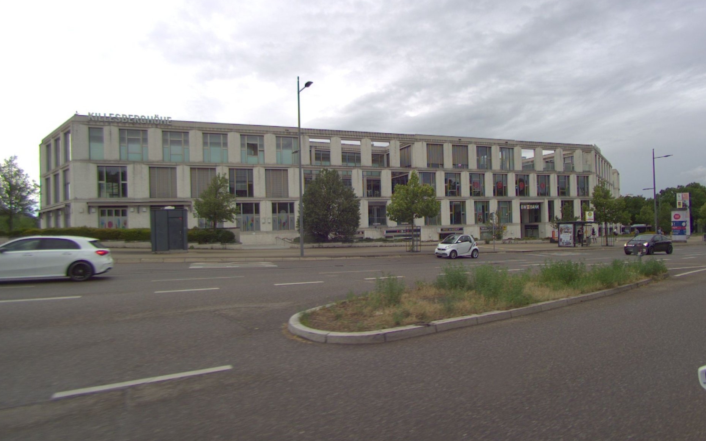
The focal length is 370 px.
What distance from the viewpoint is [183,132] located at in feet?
144

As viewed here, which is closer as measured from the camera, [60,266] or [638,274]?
[638,274]

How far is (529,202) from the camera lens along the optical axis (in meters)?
59.3

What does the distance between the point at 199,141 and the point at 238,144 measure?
433cm

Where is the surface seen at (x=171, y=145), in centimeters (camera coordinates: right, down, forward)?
(-2071, -820, 4265)

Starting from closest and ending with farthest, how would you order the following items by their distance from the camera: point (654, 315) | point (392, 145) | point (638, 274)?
point (654, 315) → point (638, 274) → point (392, 145)

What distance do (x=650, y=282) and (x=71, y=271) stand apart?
17080 mm

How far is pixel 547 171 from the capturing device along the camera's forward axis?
60305 mm

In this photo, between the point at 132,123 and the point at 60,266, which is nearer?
the point at 60,266

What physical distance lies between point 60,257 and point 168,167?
1317 inches

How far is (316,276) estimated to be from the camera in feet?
39.0

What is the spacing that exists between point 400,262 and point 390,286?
11516 millimetres

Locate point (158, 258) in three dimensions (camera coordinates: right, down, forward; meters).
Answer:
(-9.69, 1.83, 18.65)

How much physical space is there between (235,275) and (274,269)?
2.09m

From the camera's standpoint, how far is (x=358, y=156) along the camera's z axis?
60821 millimetres

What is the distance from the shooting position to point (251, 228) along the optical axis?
44.9 m

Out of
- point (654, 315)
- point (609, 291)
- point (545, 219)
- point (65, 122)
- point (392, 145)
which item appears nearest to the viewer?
point (654, 315)

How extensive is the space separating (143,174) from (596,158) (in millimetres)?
75340

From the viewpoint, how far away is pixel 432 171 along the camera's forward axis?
53.8 m

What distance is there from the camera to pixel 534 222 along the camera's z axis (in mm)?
61483

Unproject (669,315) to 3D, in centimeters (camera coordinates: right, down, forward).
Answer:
(540, 155, 633)

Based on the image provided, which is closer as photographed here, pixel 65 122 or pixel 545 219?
pixel 65 122

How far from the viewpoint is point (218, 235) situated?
30902 millimetres
